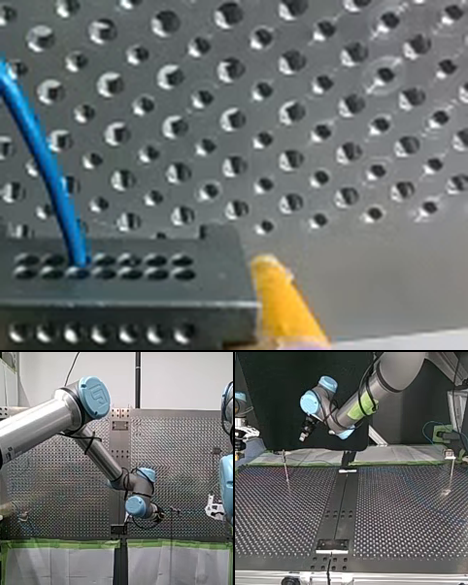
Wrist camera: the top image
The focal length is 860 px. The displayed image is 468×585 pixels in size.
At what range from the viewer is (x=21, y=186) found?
0.300 meters

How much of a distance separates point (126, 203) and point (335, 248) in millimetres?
85

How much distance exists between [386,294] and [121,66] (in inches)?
5.83

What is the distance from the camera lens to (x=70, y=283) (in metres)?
0.105

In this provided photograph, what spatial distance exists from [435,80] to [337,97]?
1.27 inches

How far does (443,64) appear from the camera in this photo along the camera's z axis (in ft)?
0.998

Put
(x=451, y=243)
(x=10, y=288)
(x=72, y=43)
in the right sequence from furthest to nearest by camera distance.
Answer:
(x=451, y=243), (x=72, y=43), (x=10, y=288)

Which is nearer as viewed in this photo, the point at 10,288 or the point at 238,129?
the point at 10,288

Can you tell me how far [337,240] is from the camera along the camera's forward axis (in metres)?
0.338

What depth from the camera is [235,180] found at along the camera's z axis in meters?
0.311

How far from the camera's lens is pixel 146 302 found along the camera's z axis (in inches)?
4.11

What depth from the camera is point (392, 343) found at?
1.361ft

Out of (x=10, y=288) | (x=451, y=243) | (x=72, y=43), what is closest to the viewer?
(x=10, y=288)

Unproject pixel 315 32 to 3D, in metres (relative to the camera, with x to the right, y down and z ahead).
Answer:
(0.026, -0.046, 0.283)

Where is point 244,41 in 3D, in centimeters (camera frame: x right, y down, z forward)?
(0.3, -4.3, 27.8)

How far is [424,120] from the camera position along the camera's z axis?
31.2 centimetres

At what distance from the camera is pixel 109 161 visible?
0.295 metres

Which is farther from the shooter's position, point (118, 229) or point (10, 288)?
point (118, 229)

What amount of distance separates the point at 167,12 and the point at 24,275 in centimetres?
17.6

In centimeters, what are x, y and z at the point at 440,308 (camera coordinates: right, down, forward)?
(8.1, 5.3, 36.4)

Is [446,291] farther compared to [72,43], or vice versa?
[446,291]

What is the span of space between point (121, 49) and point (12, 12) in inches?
1.43

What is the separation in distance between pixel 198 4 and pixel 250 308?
0.571 ft
